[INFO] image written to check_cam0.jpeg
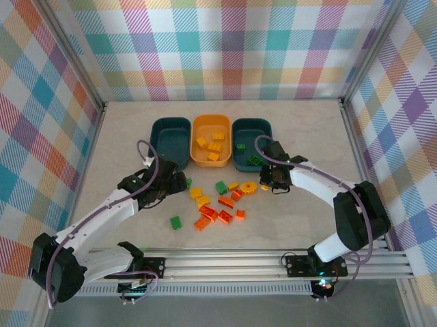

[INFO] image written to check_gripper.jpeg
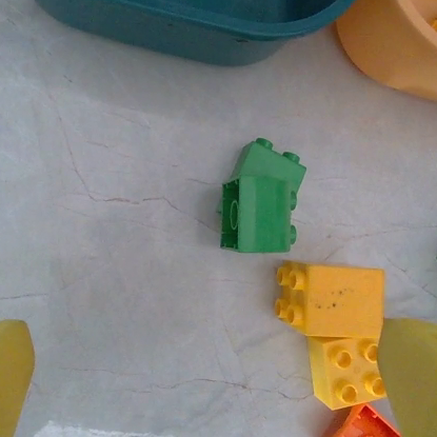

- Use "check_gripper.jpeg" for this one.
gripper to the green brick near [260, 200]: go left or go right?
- right
